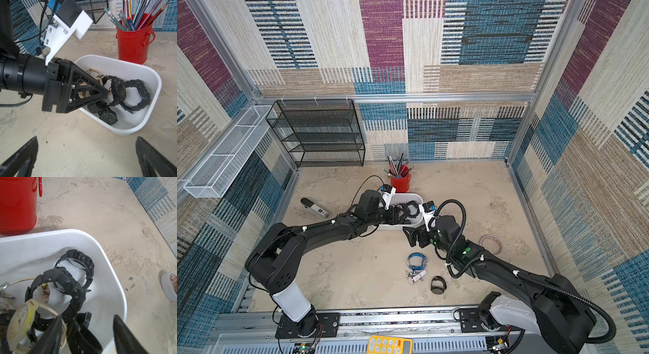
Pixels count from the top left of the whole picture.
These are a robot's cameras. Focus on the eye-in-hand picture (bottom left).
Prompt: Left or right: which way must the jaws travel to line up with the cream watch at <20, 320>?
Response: Left

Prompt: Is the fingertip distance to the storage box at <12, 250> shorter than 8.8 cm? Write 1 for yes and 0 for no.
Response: 0

